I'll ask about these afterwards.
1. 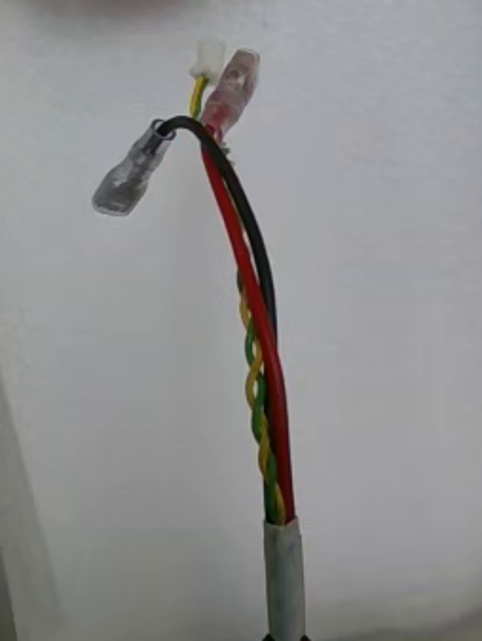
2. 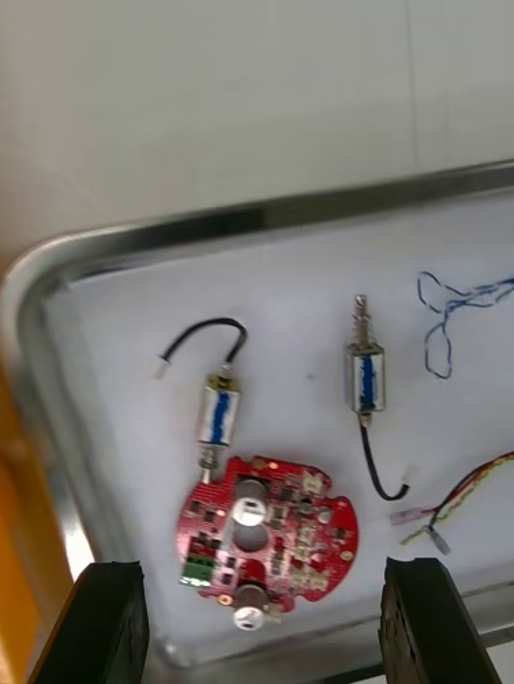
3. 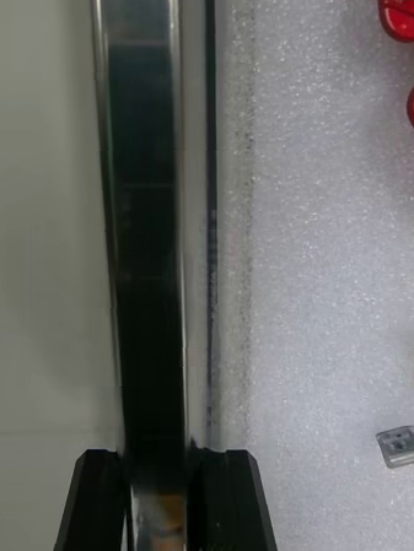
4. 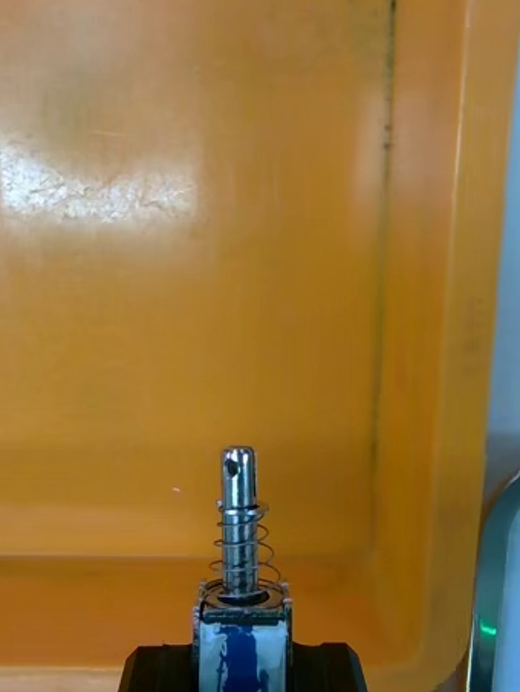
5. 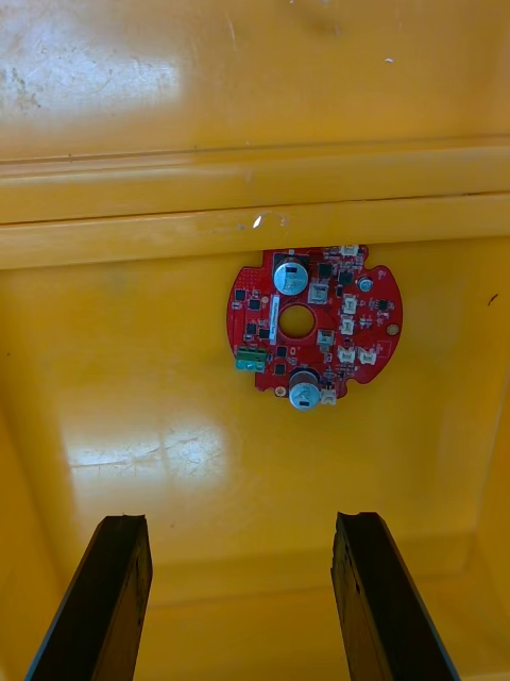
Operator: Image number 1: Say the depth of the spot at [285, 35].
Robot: Approximately 19.8cm.
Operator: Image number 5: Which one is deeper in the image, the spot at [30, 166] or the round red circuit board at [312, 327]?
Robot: The round red circuit board at [312, 327].
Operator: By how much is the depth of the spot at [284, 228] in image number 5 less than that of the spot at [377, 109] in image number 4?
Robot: 8.5cm.
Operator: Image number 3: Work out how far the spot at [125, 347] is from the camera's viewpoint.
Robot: Approximately 7.9cm.
